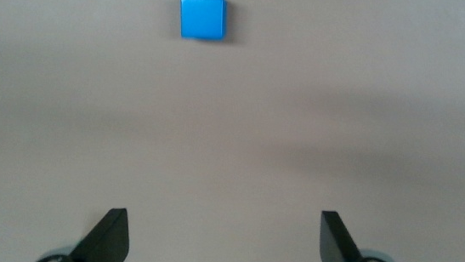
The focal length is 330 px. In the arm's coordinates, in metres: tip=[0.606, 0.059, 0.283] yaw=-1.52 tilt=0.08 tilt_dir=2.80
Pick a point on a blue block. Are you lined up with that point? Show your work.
Blue block: at (202, 10)
Where the gripper would land: (246, 102)
Offset right in the image ≈ -0.046 m
Offset up in the image ≈ 0.118 m
Image right, in the arm's axes = (cos(yaw), sin(yaw)) = (cos(-1.52), sin(-1.52)) = (0.051, -0.999)
Image up, in the arm's axes = (-sin(yaw), cos(yaw)) = (0.999, 0.051)
Move = offset right · image right + offset up · image up = -0.046 · (0.051, -0.999) + 0.118 · (0.999, 0.051) = (0.116, 0.052) m
New position = tip + move = (0.606, 0.059) + (0.116, 0.052) = (0.722, 0.111) m
Distance to move = √(0.116² + 0.052²) = 0.127 m
Lined up (within 0.02 m)? 0.127 ≥ 0.02, so no
